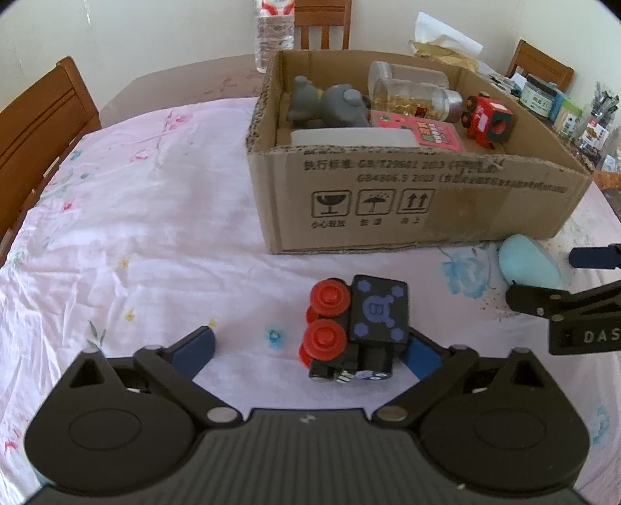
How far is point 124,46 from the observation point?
0.787 metres

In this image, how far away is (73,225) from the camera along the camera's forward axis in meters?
0.195

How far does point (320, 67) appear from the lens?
28.5 centimetres

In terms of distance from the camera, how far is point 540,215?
0.159 metres

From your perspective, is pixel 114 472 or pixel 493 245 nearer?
pixel 114 472

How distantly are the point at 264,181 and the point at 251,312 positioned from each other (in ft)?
0.235

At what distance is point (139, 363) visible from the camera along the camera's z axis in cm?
7.8

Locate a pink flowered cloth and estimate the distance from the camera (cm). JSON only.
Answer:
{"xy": [135, 217], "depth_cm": 19.6}

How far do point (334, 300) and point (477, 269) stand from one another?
0.381 feet

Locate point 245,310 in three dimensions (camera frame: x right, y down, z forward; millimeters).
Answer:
(-34, 28, 158)

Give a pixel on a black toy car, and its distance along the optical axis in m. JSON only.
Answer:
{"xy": [359, 332], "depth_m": 0.120}

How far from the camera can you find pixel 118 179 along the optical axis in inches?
9.05

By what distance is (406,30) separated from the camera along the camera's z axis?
91.1cm

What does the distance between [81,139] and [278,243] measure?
379 mm

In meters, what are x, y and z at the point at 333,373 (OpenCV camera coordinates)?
(0.012, 0.052, 0.126)

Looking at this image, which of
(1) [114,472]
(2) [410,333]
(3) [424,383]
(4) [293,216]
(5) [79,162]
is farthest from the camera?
(5) [79,162]

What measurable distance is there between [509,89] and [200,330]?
68.5 centimetres

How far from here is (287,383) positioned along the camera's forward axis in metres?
0.135

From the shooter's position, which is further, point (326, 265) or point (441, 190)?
point (326, 265)
